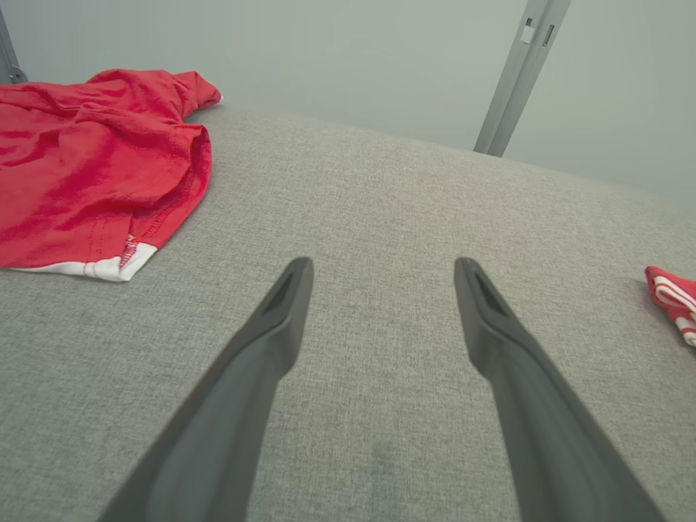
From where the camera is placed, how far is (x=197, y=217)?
242 mm

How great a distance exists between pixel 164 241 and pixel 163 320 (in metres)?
0.057

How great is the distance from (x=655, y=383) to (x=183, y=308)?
0.877ft

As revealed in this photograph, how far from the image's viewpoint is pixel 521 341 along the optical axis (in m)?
0.070

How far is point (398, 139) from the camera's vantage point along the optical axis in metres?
0.408

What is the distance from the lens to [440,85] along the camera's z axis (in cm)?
64.5

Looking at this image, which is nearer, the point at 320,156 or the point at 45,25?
the point at 320,156

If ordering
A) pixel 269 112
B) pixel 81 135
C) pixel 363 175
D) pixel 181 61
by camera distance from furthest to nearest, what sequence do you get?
pixel 181 61 → pixel 269 112 → pixel 363 175 → pixel 81 135

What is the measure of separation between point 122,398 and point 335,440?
0.094m

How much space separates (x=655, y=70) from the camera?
1.883 feet

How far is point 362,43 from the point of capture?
62.2 centimetres

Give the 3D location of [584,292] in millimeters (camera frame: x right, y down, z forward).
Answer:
(165, 22, 234)

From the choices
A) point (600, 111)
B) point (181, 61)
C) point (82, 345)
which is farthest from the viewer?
point (181, 61)

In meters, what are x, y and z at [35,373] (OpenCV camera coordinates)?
(-0.138, 0.050, 0.161)

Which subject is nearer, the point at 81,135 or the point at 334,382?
the point at 334,382

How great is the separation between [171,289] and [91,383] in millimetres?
56

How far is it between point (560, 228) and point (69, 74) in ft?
3.126

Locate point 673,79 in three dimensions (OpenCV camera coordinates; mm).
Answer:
(594, -333, 576)

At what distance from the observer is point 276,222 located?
248 millimetres

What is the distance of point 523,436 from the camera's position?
0.200 ft

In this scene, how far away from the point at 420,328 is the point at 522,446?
138 millimetres

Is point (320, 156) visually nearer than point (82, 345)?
No

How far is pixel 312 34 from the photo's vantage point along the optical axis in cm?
62.4
